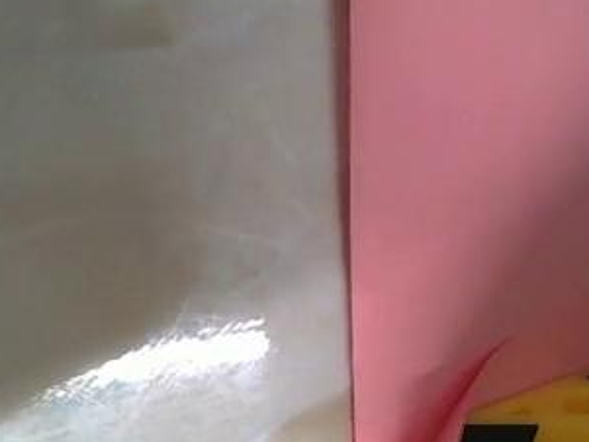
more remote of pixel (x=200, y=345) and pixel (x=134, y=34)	pixel (x=200, y=345)
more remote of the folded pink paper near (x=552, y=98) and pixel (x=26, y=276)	the folded pink paper near (x=552, y=98)
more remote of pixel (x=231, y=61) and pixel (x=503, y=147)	pixel (x=503, y=147)
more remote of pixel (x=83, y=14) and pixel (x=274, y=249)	pixel (x=274, y=249)
